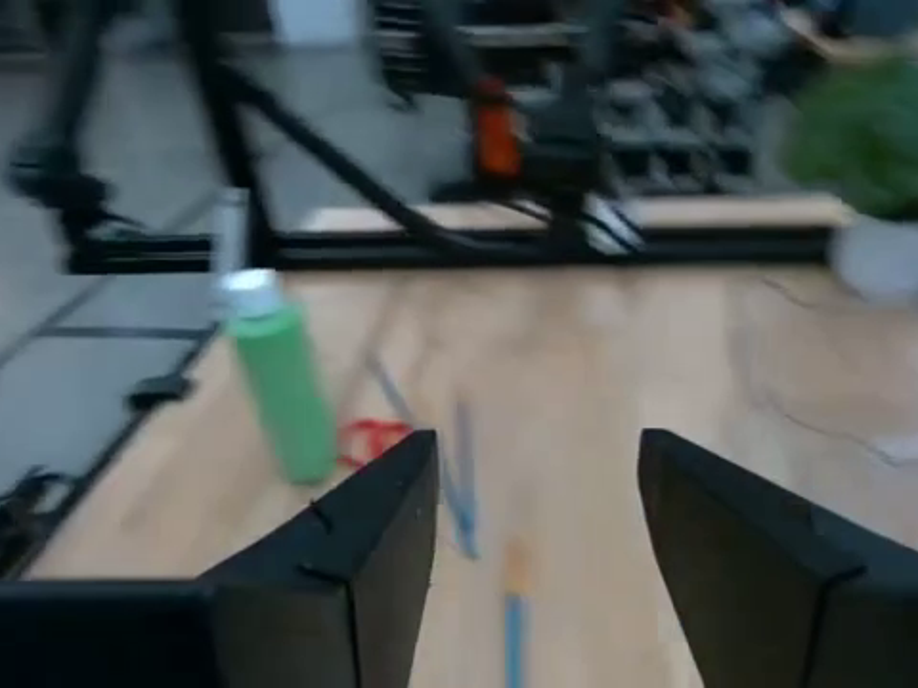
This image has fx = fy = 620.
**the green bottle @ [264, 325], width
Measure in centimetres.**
4.6 centimetres.

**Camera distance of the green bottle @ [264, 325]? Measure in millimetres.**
392 millimetres.

